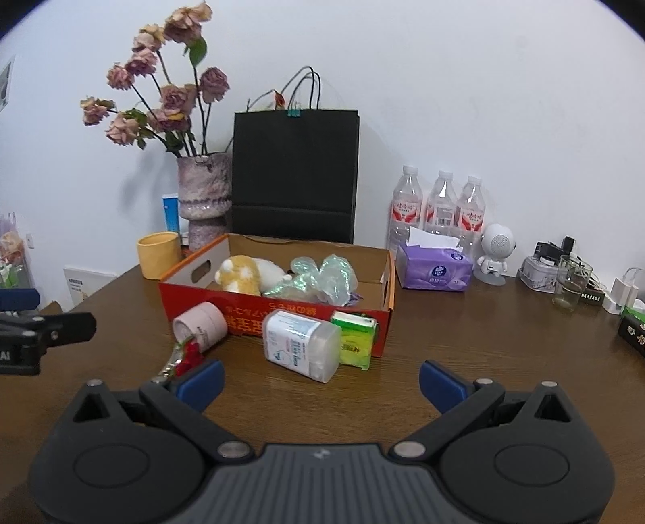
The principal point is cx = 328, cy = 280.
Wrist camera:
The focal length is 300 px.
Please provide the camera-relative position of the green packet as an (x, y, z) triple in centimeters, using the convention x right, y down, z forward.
3.7, 5.5, 33.8

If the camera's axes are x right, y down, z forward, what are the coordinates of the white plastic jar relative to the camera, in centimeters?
-2.4, 5.7, 31.6

